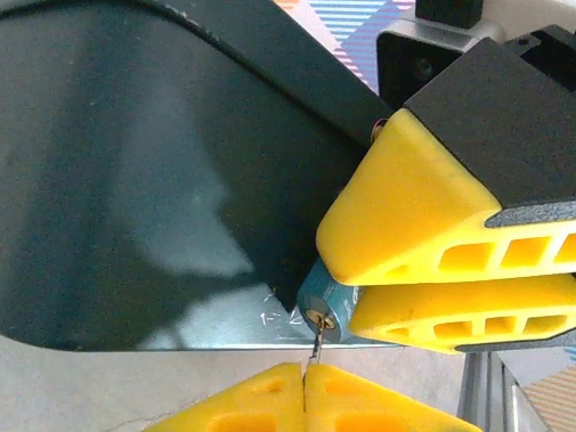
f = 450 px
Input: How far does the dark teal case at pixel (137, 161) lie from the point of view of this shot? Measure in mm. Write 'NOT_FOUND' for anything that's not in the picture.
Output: ~77 millimetres
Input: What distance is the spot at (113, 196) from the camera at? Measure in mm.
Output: ~76 millimetres
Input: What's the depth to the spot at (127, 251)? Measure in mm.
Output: ~79 millimetres
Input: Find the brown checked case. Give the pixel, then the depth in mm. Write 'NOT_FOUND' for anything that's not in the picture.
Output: NOT_FOUND
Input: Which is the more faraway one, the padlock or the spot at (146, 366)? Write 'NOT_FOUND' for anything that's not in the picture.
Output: The spot at (146, 366)
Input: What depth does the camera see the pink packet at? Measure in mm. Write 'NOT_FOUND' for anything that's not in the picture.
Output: NOT_FOUND
